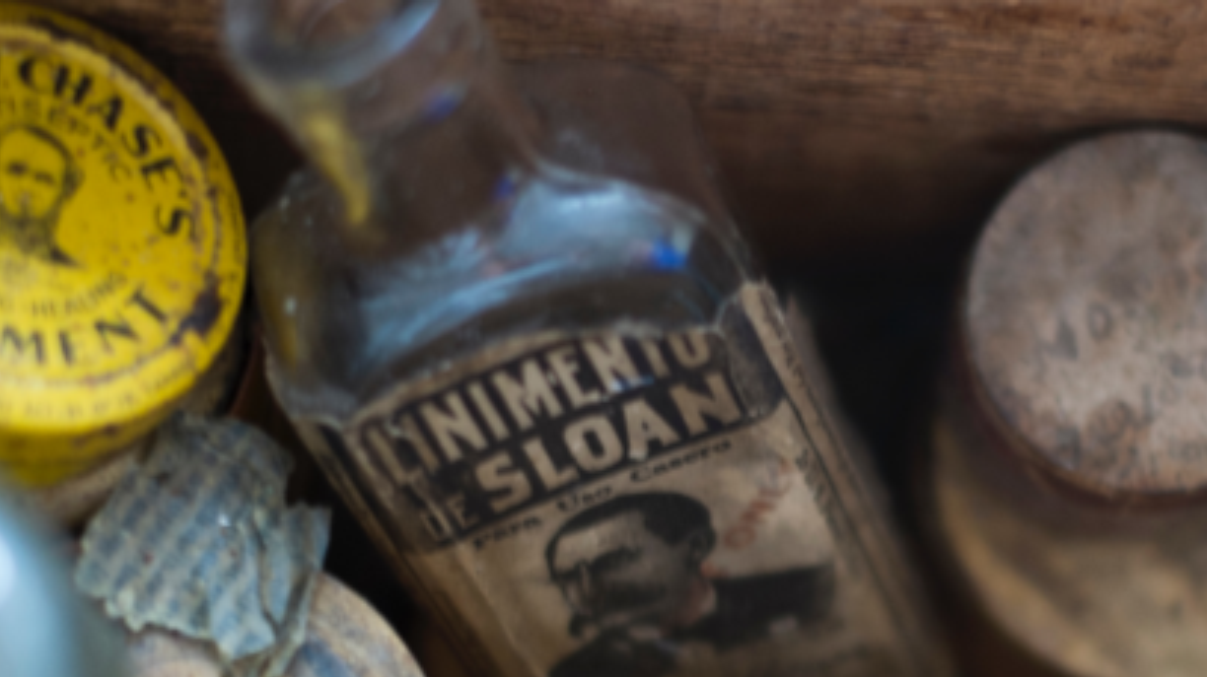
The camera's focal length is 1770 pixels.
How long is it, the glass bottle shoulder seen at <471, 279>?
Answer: 0.042 m.
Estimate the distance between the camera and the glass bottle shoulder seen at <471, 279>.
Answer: 0.154 m.
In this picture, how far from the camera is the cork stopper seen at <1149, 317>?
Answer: 0.185 m.
